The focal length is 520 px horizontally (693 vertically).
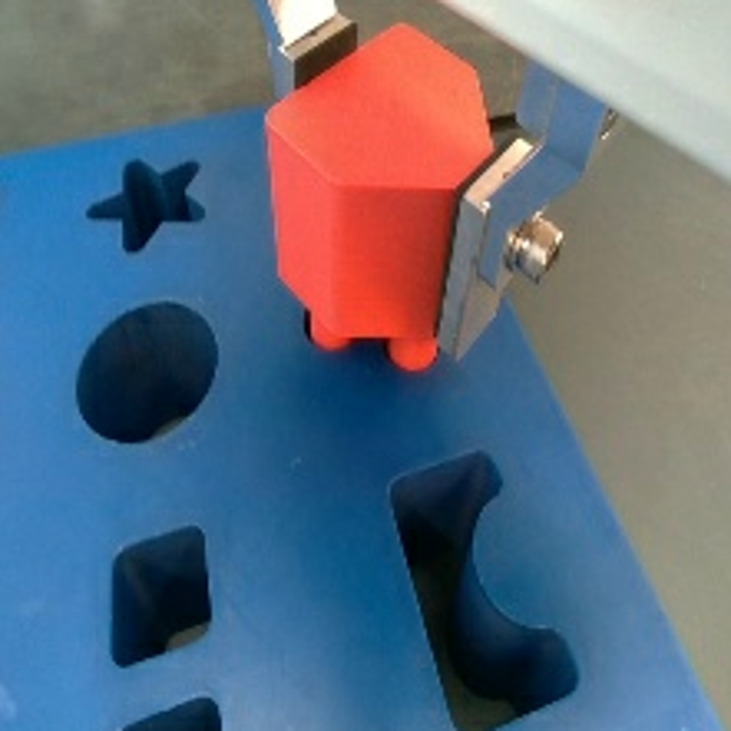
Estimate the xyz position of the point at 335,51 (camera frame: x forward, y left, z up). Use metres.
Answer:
(0.136, 0.008, 0.063)

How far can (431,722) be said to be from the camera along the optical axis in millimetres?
114

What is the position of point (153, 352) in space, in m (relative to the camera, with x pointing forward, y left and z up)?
(0.185, 0.076, 0.004)

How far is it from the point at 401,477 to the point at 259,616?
46 millimetres

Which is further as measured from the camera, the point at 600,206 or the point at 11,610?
the point at 600,206

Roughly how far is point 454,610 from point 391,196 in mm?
95

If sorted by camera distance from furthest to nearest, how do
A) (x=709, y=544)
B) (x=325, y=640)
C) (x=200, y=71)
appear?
(x=200, y=71) → (x=709, y=544) → (x=325, y=640)

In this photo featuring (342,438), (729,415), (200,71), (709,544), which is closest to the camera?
(342,438)

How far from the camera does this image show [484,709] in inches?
6.29

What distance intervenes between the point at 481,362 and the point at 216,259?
96 millimetres

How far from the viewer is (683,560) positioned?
0.189m

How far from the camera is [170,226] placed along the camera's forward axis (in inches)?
7.59

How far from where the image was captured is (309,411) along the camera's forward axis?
0.154 metres

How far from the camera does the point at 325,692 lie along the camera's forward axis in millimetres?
116

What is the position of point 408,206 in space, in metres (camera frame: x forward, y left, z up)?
(0.117, -0.010, 0.027)

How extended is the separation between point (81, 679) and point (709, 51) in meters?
0.143

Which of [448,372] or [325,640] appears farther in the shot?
[448,372]

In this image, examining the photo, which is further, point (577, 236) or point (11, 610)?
point (577, 236)

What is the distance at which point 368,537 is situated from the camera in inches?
5.32

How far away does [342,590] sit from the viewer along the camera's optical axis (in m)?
0.128

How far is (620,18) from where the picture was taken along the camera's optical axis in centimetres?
6.3

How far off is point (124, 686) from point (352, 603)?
0.054 meters

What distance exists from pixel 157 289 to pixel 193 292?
0.013m
